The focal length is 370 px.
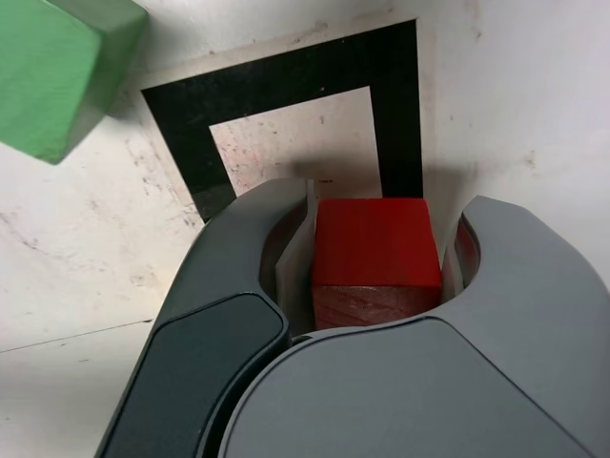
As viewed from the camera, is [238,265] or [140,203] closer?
[238,265]

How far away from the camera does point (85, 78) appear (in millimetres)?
86

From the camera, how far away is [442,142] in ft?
0.480

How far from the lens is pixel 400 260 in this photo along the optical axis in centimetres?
10.9

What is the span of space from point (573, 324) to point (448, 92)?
0.098m

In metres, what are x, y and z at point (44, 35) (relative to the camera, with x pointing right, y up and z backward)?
(-0.056, 0.042, -0.081)

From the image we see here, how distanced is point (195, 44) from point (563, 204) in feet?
0.557

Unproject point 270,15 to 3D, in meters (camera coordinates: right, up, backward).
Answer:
(-0.010, 0.066, -0.114)

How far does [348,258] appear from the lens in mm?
112

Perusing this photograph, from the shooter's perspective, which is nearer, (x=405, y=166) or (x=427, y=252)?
(x=427, y=252)

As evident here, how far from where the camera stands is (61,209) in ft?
0.486

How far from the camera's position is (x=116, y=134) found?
0.434 ft

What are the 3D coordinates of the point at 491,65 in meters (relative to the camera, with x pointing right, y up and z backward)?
(0.067, 0.058, -0.130)

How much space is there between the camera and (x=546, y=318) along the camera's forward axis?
0.063 metres

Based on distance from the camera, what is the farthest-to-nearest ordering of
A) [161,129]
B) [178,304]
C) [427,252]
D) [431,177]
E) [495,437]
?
[431,177]
[161,129]
[427,252]
[178,304]
[495,437]

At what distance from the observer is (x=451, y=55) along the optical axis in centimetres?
12.7

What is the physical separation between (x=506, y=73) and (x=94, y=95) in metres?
0.135

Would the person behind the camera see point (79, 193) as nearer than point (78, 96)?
No

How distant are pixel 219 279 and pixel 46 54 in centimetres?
6.4

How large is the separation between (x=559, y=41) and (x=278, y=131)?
0.334 feet

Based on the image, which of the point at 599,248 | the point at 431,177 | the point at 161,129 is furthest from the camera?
the point at 599,248

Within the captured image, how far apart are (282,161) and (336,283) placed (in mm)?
60

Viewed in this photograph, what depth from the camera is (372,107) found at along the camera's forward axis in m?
0.135
